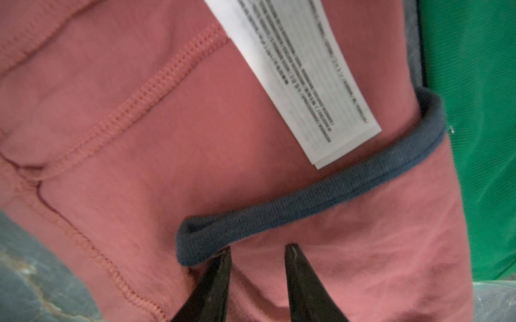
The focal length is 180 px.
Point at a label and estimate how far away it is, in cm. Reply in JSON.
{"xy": [280, 32], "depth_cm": 7.0}
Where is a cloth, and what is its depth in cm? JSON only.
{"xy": [147, 138], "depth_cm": 7.6}
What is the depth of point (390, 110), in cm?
8.3
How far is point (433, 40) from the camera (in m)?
0.097
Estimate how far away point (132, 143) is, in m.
0.077
